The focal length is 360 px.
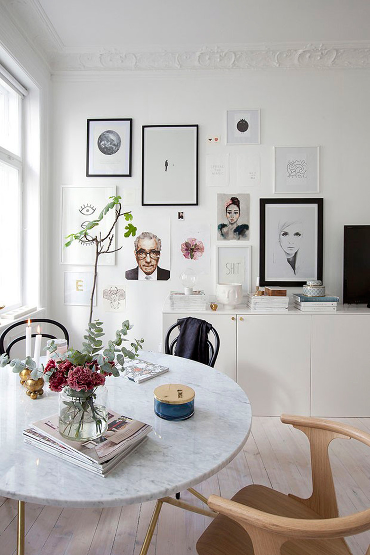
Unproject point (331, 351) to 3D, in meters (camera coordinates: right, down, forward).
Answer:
(1.16, 0.59, 2.83)

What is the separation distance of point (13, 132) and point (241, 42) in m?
2.04

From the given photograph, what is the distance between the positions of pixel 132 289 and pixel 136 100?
1705mm

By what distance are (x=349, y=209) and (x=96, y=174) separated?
2.29 m

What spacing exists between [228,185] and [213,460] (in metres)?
2.58

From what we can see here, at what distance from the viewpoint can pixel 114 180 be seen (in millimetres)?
3240

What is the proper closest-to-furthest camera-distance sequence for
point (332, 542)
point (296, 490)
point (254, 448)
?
1. point (332, 542)
2. point (296, 490)
3. point (254, 448)

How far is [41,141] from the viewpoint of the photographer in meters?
3.05

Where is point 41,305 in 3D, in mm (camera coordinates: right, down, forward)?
(-1249, 245, 3104)

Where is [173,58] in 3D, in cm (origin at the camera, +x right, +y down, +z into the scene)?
(-10, -190, 310)

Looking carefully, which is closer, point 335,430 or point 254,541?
point 254,541

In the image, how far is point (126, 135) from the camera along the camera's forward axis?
3215mm

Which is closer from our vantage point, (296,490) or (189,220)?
(296,490)

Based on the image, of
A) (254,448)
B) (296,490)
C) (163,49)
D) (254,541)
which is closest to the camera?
(254,541)

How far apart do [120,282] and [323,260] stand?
6.04ft

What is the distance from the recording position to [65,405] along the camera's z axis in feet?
3.66

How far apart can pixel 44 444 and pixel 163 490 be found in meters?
0.40

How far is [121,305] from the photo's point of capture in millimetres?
3285

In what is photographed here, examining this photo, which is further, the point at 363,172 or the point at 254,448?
the point at 363,172

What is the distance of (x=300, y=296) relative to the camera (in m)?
2.97

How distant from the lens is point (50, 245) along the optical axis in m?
3.29

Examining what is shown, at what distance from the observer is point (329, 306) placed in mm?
2891

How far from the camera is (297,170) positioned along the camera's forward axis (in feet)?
10.4
